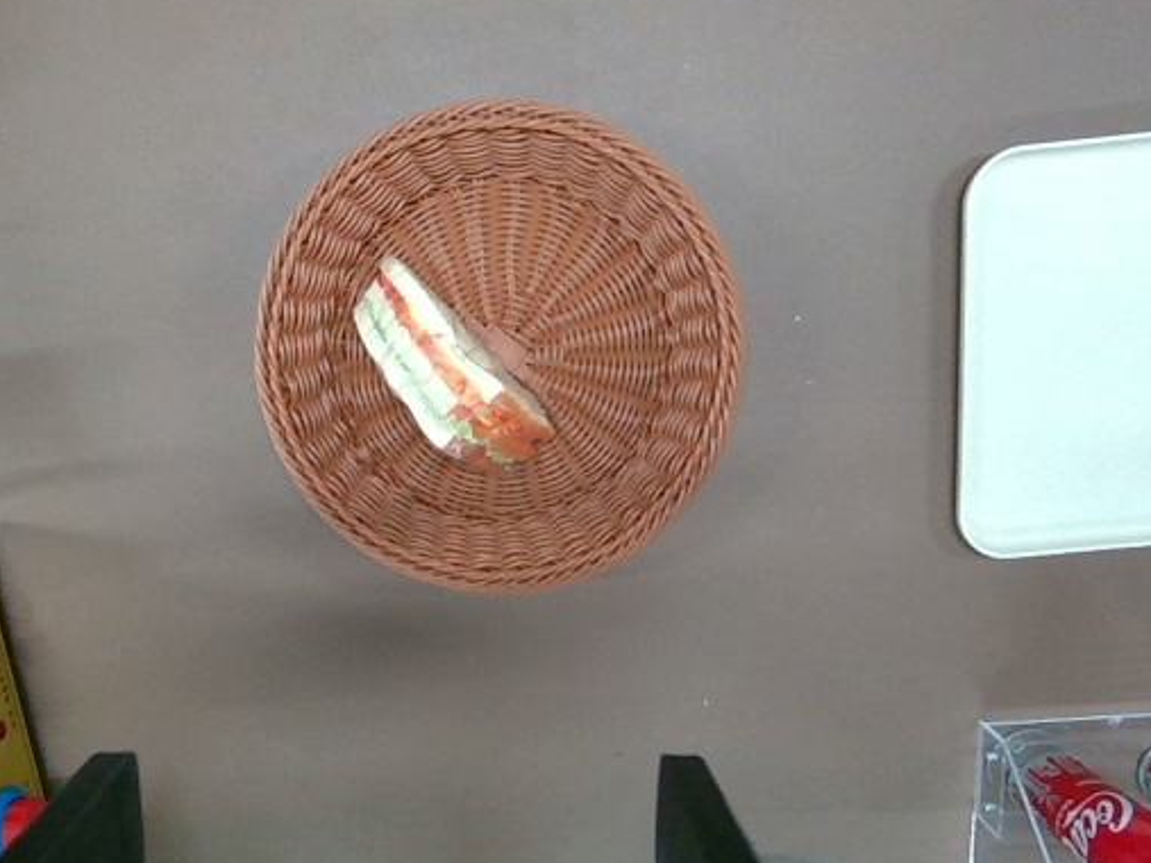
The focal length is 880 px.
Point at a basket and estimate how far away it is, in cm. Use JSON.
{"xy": [625, 450], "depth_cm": 58.1}
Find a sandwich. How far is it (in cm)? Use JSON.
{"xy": [446, 364], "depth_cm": 47.8}
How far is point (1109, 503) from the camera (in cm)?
59.0
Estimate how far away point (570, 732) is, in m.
0.64
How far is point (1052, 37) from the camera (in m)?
0.54
